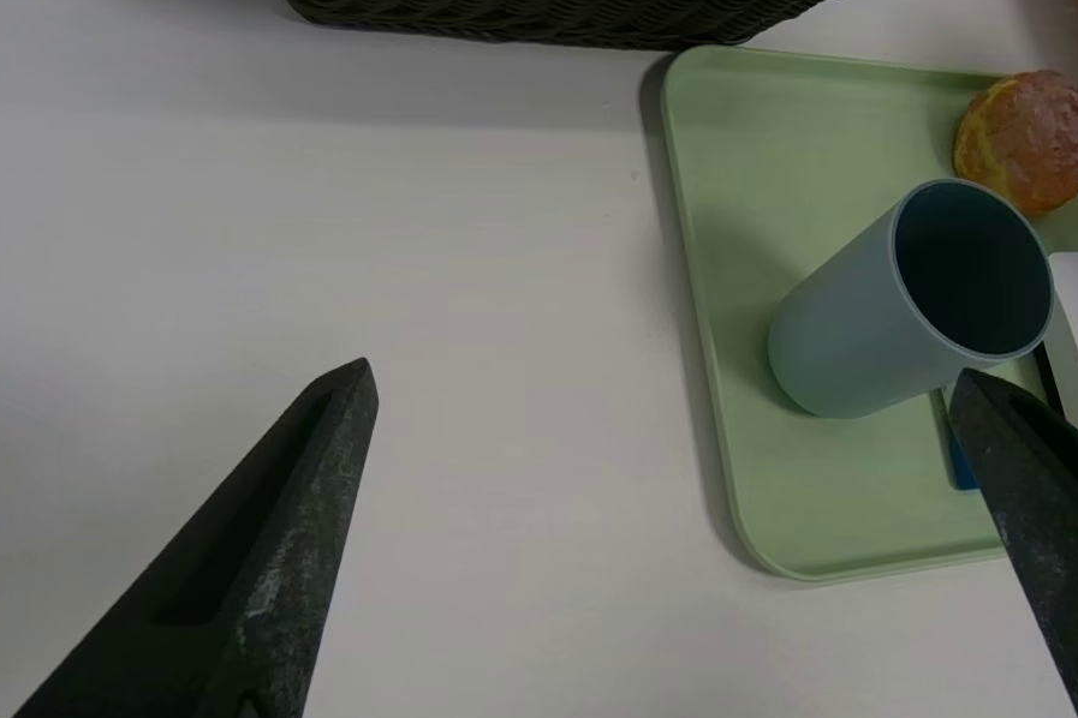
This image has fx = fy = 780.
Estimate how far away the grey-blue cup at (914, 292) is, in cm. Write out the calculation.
Actual size ≈ 11.3 cm
Opposite edges: (768, 349), (1040, 243)
Apparent size = sqrt((1040 - 768)^2 + (349 - 243)^2) = 292 px
Distance from the camera = focal length * actual size / apparent size = 780 * 11.3 / 292 = 30.2 cm
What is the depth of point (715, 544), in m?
0.334
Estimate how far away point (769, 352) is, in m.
0.357
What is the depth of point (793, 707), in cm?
32.4
